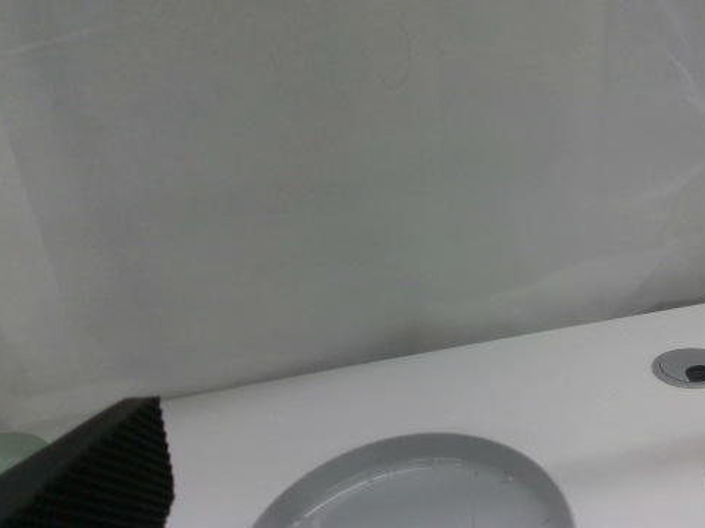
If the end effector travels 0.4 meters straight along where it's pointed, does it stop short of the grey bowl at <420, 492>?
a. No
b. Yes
a. No
